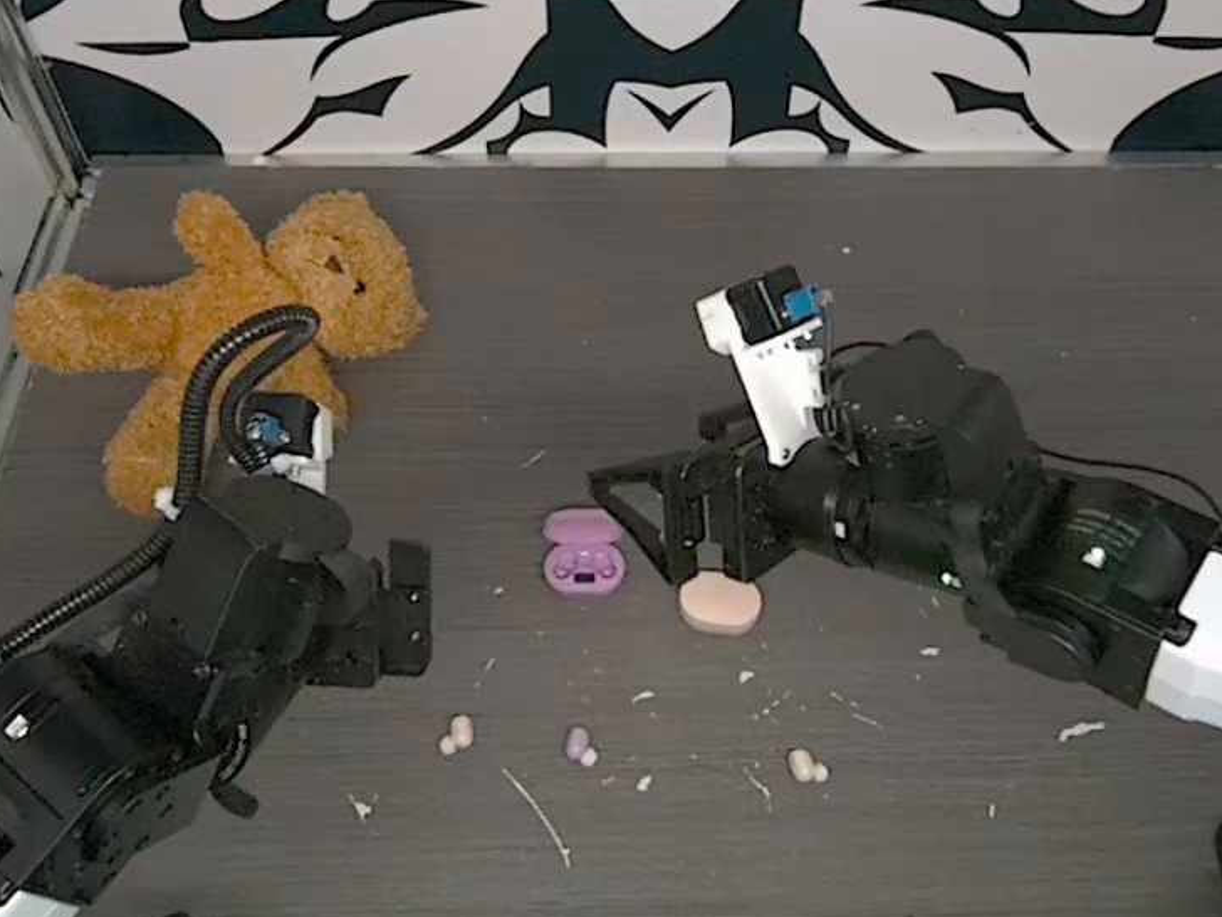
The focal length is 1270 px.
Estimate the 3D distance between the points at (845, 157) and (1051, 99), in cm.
20.6
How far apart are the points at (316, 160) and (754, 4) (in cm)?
45.8
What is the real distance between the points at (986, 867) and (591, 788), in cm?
26.6
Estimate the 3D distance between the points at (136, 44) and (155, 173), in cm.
13.8
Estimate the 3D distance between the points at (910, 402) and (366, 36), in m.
0.790
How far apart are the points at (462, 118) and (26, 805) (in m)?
0.882
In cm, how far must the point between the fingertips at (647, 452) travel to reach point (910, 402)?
21.7
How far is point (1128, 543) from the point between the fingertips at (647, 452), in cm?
27.0
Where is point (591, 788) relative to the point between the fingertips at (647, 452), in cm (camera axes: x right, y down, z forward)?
-3.4, 24.7, 15.3
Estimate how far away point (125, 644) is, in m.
0.514
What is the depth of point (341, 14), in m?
1.150
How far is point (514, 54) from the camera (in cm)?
119.5
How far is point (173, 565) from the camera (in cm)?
50.6
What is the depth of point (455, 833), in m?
0.852
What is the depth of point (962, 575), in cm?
54.5
